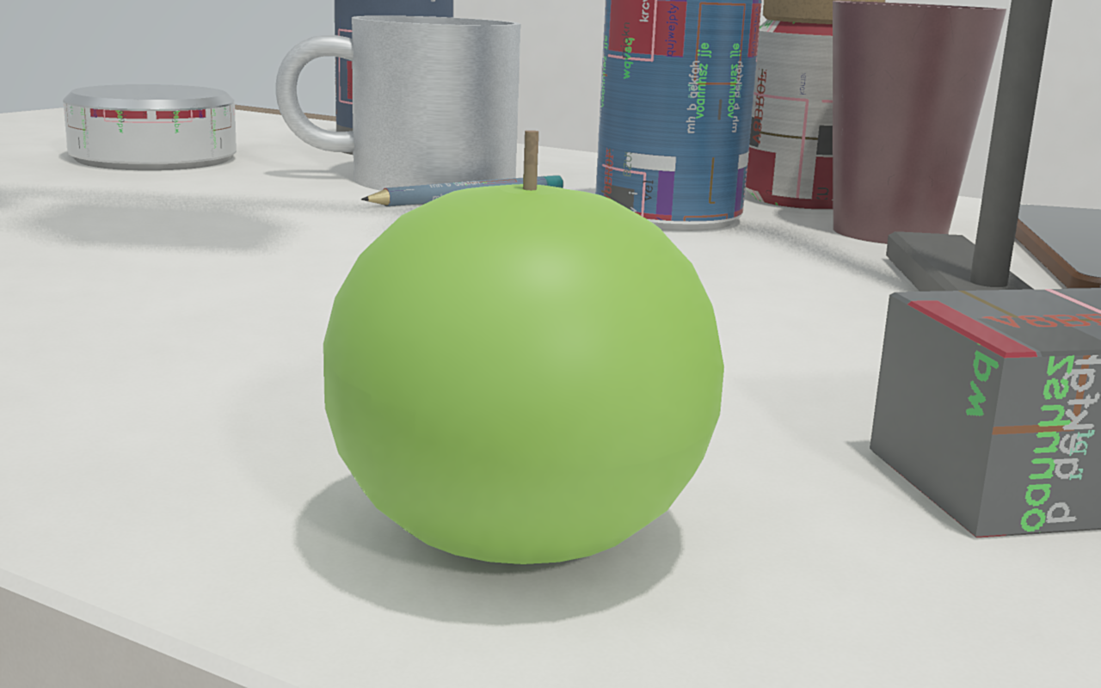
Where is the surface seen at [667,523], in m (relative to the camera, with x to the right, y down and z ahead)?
(0.023, 0.036, 0.238)

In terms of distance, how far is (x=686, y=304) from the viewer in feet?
0.657

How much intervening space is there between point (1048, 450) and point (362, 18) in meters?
0.440

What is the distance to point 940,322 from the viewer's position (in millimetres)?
247

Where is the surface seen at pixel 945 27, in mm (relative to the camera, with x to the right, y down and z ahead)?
(153, -123, 464)

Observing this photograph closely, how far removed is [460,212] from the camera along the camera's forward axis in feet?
0.656

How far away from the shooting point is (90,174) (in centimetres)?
58.4

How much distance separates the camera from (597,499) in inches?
7.59

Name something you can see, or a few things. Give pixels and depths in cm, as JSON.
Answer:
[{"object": "cup", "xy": [905, 112], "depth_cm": 47.9}, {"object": "can", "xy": [150, 126], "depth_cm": 59.0}]

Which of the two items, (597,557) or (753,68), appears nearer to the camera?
(597,557)

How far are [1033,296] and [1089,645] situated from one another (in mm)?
93

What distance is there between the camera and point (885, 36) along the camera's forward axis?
47.2 cm

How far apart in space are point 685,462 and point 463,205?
57mm

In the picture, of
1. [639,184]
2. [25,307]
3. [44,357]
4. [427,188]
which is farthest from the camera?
[427,188]

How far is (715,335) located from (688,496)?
0.177ft

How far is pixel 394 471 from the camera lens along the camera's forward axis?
0.195 metres

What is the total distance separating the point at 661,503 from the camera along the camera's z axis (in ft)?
0.670

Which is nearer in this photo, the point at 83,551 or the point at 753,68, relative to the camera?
the point at 83,551
